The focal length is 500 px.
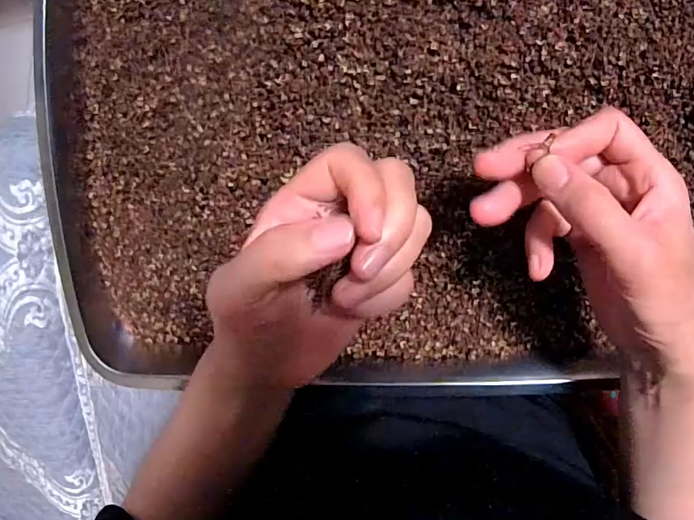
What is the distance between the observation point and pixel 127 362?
37.0cm

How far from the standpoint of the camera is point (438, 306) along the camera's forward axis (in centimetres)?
34.3

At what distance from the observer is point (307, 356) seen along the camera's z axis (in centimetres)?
25.9

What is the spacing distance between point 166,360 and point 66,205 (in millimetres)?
153

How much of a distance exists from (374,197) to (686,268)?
0.479ft

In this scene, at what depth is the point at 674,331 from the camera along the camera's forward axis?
0.650ft

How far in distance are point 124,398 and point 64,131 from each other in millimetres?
304

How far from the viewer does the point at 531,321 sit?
34.5cm

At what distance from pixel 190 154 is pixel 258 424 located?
0.175 metres

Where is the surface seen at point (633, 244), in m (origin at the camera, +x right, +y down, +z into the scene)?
(0.119, -0.008, 0.185)

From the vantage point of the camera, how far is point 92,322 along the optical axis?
0.363 m

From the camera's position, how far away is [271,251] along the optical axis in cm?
19.4

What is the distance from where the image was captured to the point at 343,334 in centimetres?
26.6

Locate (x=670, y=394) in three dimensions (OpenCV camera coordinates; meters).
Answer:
(0.178, 0.074, 0.227)

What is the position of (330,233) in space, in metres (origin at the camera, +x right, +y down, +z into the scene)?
(-0.006, -0.010, 0.194)

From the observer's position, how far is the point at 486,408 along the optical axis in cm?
32.8
